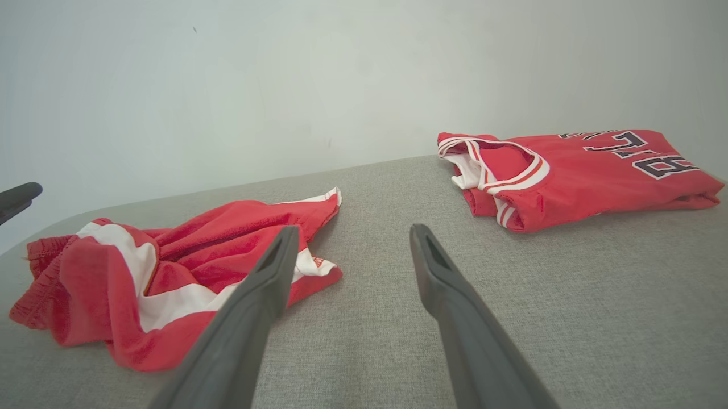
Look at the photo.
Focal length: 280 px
| farther object (the garment located at (x=187, y=267) | pixel (x=375, y=313)) | The garment located at (x=187, y=267). |
| depth to the jersey located at (x=574, y=170) | 24.4 cm. |
| nearer item, pixel (x=611, y=313) vs pixel (x=369, y=54) | Pixel (x=611, y=313). |
| far object pixel (x=287, y=80) vs pixel (x=268, y=367) | Pixel (x=287, y=80). |
| pixel (x=244, y=119) depth value | 55.4 cm. |
| distance between the jersey located at (x=574, y=170) and the garment located at (x=187, y=267) | 34.5 cm. |
| range to pixel (x=125, y=79) | 52.4 cm. |
